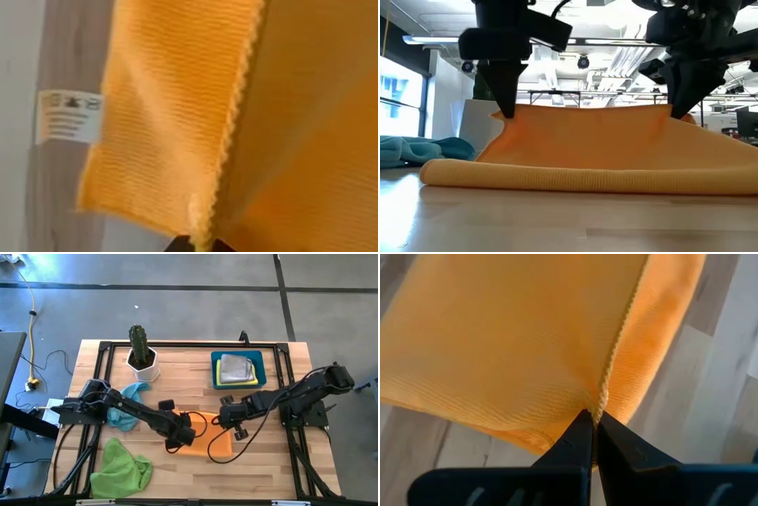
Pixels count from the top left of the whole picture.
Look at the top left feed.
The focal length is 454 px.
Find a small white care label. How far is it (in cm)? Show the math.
Pixel: (70, 117)
Edge pixels: (67, 140), (69, 91)
Apparent size = sqrt((69 - 67)^2 + (140 - 91)^2) = 49 px
Physical size ≈ 2.1 cm
Distance = focal length * physical size / apparent size = 454 * 2.1 / 49 = 19.5 cm
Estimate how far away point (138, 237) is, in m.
0.20
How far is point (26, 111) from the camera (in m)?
0.20
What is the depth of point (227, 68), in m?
0.16
